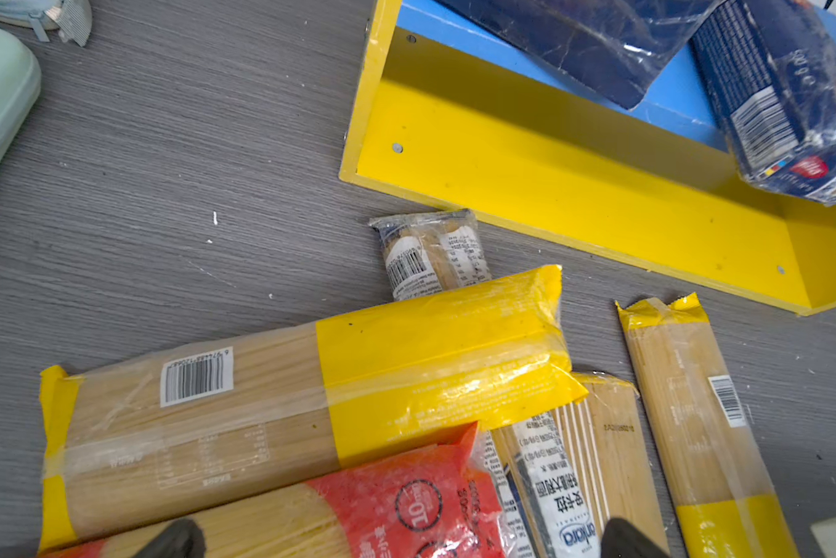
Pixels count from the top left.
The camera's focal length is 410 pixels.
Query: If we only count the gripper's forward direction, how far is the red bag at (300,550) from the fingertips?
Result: 2.2 in
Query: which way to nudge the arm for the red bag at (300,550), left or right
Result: left
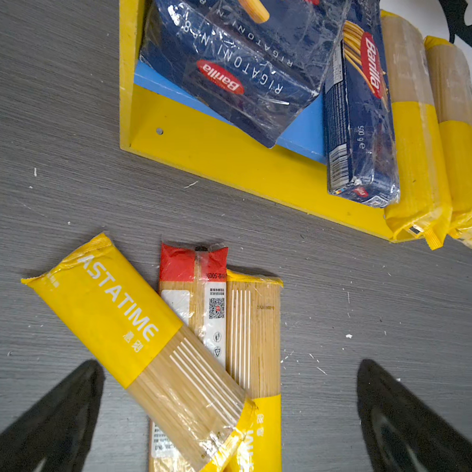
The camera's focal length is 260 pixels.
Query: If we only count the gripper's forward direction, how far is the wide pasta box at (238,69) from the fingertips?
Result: 6.2 in
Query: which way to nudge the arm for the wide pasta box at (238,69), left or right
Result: right
